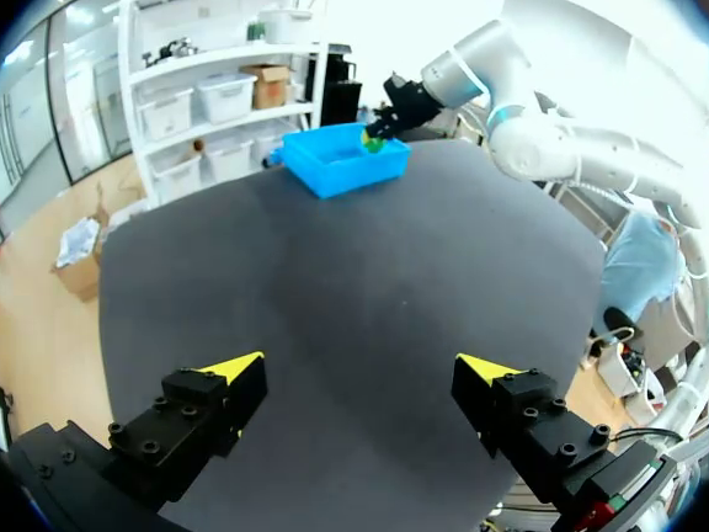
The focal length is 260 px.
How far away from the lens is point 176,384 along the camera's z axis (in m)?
0.069

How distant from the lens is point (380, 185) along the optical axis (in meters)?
0.524

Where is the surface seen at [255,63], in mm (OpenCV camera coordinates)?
(-700, -1404, 1302)

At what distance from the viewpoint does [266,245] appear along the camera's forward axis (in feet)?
1.196

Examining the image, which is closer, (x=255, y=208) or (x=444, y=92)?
(x=444, y=92)

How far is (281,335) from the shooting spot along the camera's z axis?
0.278m

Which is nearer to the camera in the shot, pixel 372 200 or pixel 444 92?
pixel 444 92

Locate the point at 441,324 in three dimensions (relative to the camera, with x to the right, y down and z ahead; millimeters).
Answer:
(113, 77, 321)

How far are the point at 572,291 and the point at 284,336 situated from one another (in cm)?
55.2

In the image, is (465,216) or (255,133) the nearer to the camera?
(465,216)

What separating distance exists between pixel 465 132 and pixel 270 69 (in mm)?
1350

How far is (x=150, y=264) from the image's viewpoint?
301mm

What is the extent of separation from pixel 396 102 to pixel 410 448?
506 mm

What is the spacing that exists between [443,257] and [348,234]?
15.8 cm

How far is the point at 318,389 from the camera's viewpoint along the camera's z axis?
0.808ft

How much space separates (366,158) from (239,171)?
1.310m

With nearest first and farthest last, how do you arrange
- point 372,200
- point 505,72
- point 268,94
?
point 505,72 → point 372,200 → point 268,94

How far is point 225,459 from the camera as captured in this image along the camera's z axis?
179 mm

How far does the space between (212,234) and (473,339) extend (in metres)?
0.410

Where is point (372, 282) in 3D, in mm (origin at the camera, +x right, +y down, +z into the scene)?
(24, 22, 350)

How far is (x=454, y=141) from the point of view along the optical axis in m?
0.839

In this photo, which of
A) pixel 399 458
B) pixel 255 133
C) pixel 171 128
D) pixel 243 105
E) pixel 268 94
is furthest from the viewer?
pixel 255 133

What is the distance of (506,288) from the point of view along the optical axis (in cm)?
38.0
